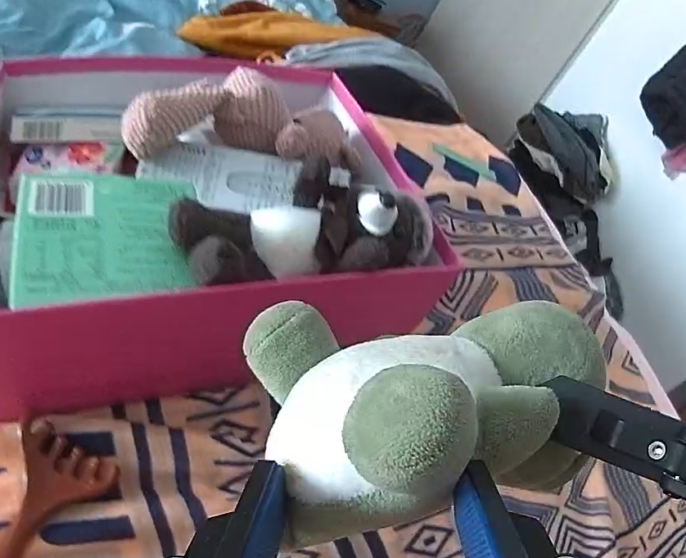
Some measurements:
camera-to-blue duvet at pixel (2, 6) minus camera-to-green packet at pixel (83, 244)?
[A] 136.9 centimeters
[B] 75.8 centimeters
[C] 42.0 centimeters
Answer: [C]
Depth of the brown wooden scratcher at pixel (34, 506) from the viewer?
[A] 21.6 centimeters
[B] 12.9 centimeters
Answer: [A]
Along the viewing direction, how far away is the pink knitted toy at pixel (223, 113)?
[A] 131.8 centimeters
[B] 64.6 centimeters
[C] 15.5 centimeters
[D] 31.7 centimeters
Answer: [D]
what is distance of the pink box at pixel (173, 342) to the camera
[A] 25.6 centimeters
[B] 53.2 centimeters
Answer: [A]
From this vantage point, how far off is pixel (625, 53)?
[A] 72.4 centimeters
[B] 147.0 centimeters
Answer: [B]
State how much farther from the camera the brown plush raccoon at pixel (304, 236) is than pixel (20, 274).
[A] 7.6 centimeters
[B] 15.8 centimeters
[C] 3.7 centimeters
Answer: [A]
Is it pixel (366, 330) or pixel (661, 256) that's farther from the camera?
[A] pixel (366, 330)
[B] pixel (661, 256)
Answer: [B]
Can you measure the blue duvet at pixel (2, 6) to the brown plush raccoon at pixel (304, 236)?
[A] 43.0 centimeters
[B] 84.4 centimeters
Answer: [B]
